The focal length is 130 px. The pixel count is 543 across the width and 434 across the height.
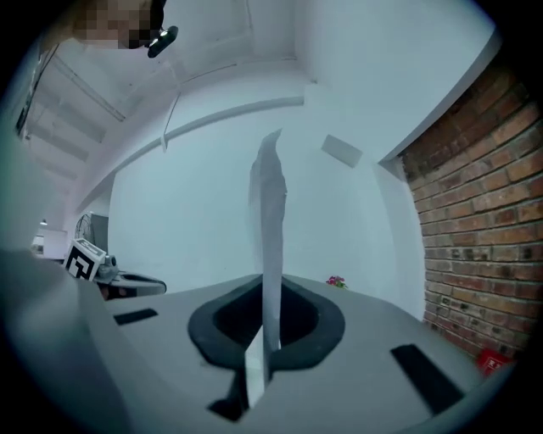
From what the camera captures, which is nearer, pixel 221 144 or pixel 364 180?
pixel 364 180

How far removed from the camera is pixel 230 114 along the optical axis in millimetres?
873

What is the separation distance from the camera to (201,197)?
76.8 centimetres

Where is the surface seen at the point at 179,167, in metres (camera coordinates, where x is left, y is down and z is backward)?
(0.723, -0.366, -0.842)

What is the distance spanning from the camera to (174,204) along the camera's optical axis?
2.570ft

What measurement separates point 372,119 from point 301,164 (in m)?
0.465

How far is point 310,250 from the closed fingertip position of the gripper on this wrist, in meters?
0.593

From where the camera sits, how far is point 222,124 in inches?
34.65

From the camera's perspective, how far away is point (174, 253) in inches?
28.29

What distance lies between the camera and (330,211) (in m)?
0.673

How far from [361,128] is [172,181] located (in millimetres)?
1317

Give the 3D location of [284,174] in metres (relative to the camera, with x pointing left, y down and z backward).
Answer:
(-0.077, -0.239, -0.741)

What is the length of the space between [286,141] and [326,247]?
710 mm

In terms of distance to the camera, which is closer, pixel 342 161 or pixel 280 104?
pixel 342 161

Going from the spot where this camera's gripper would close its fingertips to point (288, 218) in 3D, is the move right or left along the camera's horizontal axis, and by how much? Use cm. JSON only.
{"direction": "right", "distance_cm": 9.5}

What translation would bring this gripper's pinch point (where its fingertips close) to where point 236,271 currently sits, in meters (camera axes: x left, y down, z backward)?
(0.190, 0.268, -0.556)

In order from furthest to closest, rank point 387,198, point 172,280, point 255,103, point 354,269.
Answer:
1. point 255,103
2. point 172,280
3. point 354,269
4. point 387,198

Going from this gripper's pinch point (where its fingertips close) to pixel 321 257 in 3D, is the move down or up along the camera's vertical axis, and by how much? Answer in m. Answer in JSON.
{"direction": "down", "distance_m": 0.175}

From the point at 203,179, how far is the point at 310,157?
719 mm

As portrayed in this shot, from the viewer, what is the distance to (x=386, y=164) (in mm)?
527

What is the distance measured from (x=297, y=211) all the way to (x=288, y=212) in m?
0.051

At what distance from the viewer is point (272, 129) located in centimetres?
81.9

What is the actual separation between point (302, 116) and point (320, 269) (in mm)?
1062

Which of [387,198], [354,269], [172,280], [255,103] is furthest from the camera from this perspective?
[255,103]

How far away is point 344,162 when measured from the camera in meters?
0.713

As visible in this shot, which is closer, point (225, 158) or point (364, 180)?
point (364, 180)

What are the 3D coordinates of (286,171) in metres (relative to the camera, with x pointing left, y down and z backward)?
(-0.087, -0.256, -0.743)
